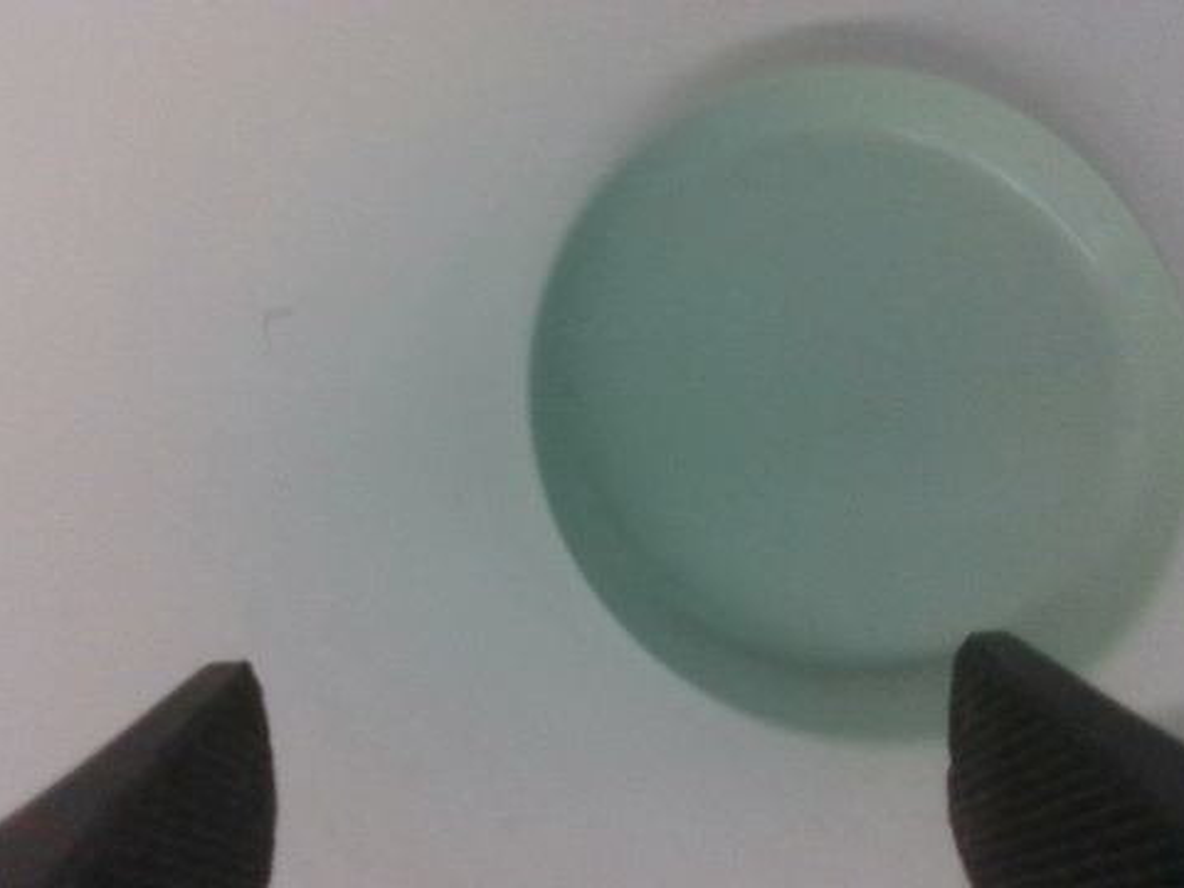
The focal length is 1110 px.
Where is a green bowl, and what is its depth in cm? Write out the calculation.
Position in the image: (869, 381)
Edges: (544, 473), (1170, 287)
Size in the image = sqrt((1170 - 544)^2 + (473 - 287)^2) = 653 px
Physical size: about 19.3 cm
Distance = focal length * physical size / size in the image = 1110 * 19.3 / 653 = 32.8 cm
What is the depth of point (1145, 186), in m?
0.339
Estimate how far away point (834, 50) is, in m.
0.345
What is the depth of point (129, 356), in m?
0.325
